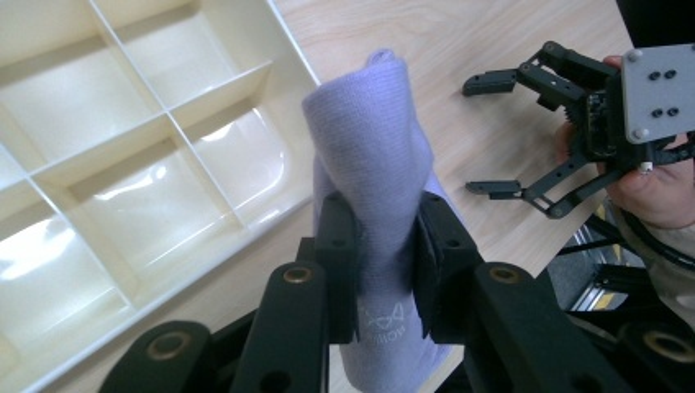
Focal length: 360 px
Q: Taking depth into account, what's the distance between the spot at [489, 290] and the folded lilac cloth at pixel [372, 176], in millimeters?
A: 34 mm
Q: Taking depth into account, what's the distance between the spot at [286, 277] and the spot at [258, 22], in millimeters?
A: 144 mm
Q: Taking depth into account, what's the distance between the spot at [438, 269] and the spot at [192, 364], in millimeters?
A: 49 mm
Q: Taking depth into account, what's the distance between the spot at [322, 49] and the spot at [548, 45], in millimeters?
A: 170 mm
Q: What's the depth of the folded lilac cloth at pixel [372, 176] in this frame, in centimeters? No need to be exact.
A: 8 cm
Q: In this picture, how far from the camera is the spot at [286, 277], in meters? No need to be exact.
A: 0.07 m
